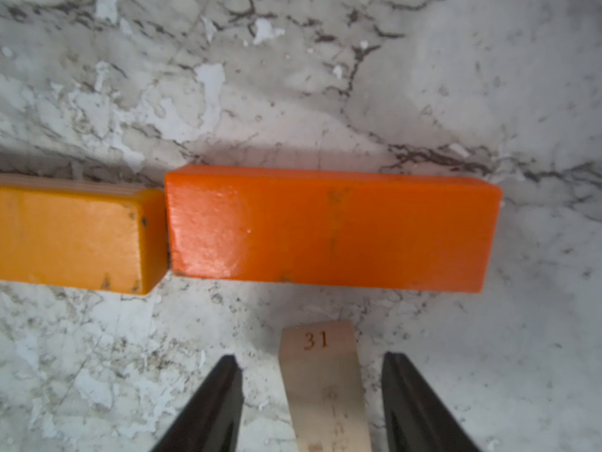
The alignment correction needed for the orange block near <275, 225> in the tool frame is 0.9 centimetres to the left and 4.7 centimetres up.
The gripper's remaining advance to be level with the orange block near <275, 225> is 0.8 centimetres.
